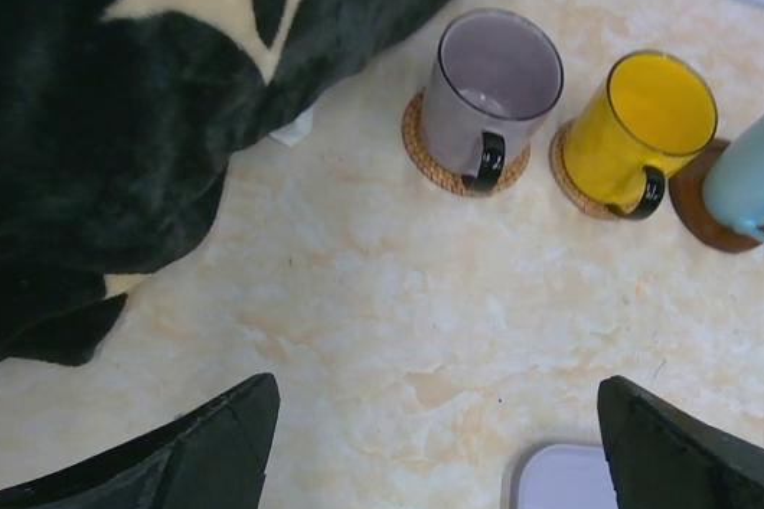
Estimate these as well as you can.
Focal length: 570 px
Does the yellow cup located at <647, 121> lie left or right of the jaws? For the yellow cup located at <647, 121>, it's right.
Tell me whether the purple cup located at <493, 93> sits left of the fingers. no
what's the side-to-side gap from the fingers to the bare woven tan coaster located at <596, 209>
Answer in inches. Estimate: 5.1 inches right.
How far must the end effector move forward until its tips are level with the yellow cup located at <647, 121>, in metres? Still 0.340 metres.
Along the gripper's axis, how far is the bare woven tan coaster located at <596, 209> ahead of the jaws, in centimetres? Something like 28.8 centimetres.
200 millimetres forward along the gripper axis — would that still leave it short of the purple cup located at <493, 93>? yes
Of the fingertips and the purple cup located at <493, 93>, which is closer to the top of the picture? The purple cup located at <493, 93> is nearer the top of the picture than the fingertips.
